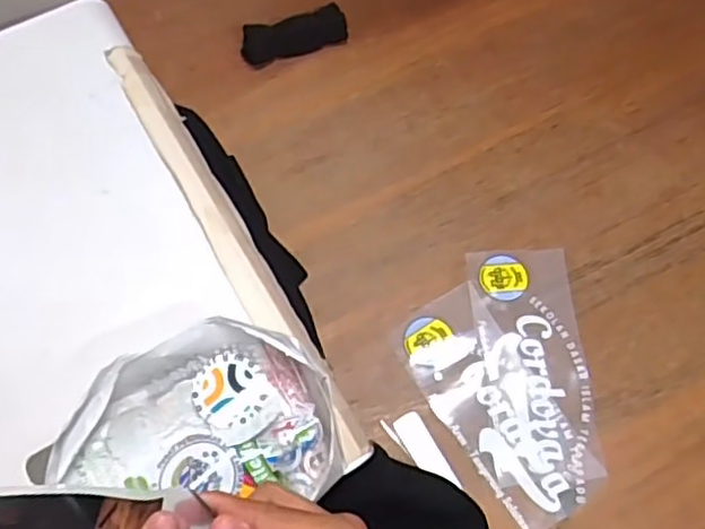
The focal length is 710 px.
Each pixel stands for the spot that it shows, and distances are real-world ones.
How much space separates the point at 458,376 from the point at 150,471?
0.340 meters

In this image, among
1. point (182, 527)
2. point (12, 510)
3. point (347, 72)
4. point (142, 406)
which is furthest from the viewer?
point (347, 72)

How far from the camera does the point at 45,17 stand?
666 mm

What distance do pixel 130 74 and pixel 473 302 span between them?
16.28 inches

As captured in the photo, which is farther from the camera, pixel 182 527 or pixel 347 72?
pixel 347 72

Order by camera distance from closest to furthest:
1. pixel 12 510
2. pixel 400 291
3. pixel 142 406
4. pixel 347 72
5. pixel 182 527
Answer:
pixel 12 510 < pixel 182 527 < pixel 142 406 < pixel 400 291 < pixel 347 72

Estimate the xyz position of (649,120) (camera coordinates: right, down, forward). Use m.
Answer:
(0.355, -0.173, 0.847)

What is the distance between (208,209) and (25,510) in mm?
331

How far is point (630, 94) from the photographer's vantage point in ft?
2.792

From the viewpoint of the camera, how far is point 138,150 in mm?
620

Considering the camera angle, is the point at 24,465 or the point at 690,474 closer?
the point at 24,465

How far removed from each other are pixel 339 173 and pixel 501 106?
0.710ft

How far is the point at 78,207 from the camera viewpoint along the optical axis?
60.7 cm

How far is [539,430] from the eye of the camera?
717 millimetres

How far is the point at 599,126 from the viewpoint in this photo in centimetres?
83.8

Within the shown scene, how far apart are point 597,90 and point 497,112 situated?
0.122m

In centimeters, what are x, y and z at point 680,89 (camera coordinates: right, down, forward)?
(39.7, -21.1, 85.6)

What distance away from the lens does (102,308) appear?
0.577 meters

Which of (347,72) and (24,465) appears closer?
(24,465)

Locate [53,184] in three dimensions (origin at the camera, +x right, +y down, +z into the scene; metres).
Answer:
(-0.258, -0.069, 0.611)

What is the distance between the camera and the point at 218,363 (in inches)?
21.12

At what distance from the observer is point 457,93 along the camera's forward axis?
33.92 inches

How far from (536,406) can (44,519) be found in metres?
0.528
